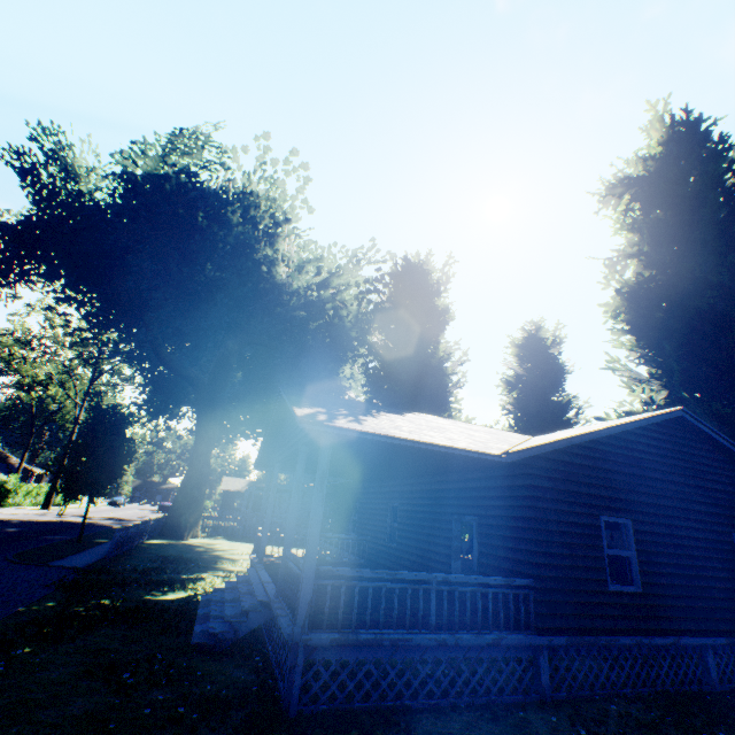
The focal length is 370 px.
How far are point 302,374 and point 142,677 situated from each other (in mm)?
26600

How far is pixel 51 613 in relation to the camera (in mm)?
8984

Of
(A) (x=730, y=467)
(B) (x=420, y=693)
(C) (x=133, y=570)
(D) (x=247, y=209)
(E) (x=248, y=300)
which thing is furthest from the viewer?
(E) (x=248, y=300)

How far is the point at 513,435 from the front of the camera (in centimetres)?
1359

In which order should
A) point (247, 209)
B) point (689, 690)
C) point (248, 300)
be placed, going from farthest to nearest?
point (248, 300) → point (247, 209) → point (689, 690)

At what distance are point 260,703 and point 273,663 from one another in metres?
1.46

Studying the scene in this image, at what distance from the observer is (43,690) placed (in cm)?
568

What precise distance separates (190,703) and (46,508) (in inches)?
1835

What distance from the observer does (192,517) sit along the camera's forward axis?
90.4ft

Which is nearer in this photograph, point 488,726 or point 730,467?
point 488,726

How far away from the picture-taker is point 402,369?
22.3 m

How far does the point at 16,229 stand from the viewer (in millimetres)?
23219

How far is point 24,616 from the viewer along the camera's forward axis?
8.65m

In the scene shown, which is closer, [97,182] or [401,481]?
[401,481]

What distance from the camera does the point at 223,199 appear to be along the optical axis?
2303 centimetres

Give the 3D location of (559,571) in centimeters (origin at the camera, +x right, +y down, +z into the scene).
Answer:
(425, 450, 812)

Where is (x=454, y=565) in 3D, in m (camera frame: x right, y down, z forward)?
(2.49, 5.69, 10.55)

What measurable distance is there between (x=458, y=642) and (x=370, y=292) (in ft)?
56.0

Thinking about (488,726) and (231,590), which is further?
(231,590)

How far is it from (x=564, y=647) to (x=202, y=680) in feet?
23.4

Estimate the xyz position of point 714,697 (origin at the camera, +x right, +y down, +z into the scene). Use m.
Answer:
(7.75, 7.36, 8.20)

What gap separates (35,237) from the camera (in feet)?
80.3

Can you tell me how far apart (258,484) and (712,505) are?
209ft
